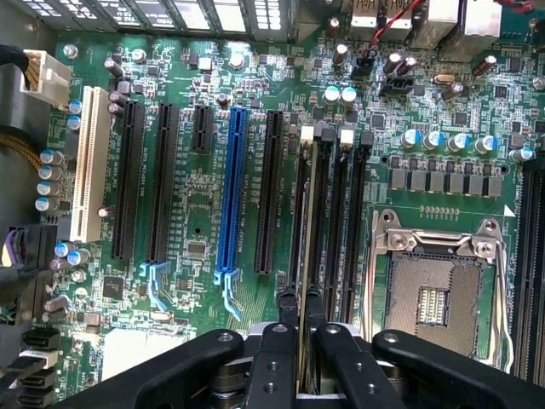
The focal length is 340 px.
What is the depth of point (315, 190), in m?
0.188
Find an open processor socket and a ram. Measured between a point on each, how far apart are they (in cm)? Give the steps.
Open processor socket: pixel (434, 298), depth ≈ 18.5 cm
Ram: pixel (305, 218), depth ≈ 18.8 cm
Offset in the image plane ≈ 8.4 cm
Depth offset = 18.8 - 18.5 = 0.3 cm
Straight-line distance = sqrt(offset in the image plane^2 + depth offset^2) = sqrt(8.4^2 + 0.3^2) = 8.4 cm
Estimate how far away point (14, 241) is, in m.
0.167
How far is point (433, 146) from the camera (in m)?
0.182
